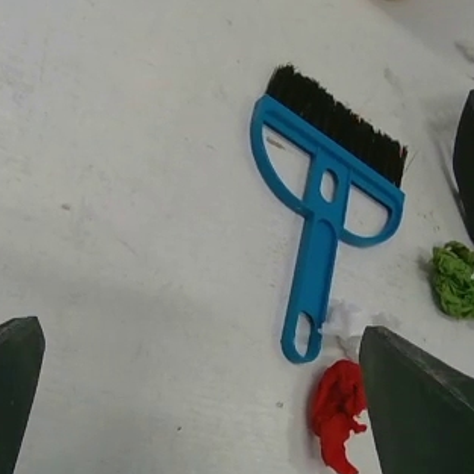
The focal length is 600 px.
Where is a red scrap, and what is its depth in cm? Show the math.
Location: (339, 392)
Endpoints: (337, 362), (337, 471)
Span in pixels = 471 − 362 = 109 px
True span ≈ 4.7 cm
Distance = focal length × true span / span in pixels = 600 × 4.7 / 109 = 25.9 cm
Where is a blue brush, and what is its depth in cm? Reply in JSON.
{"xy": [344, 146], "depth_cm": 32.9}
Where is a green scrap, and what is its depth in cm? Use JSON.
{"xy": [465, 294], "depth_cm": 35.2}
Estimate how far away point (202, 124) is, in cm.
28.3
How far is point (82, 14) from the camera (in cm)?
26.0
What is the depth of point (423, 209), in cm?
36.7
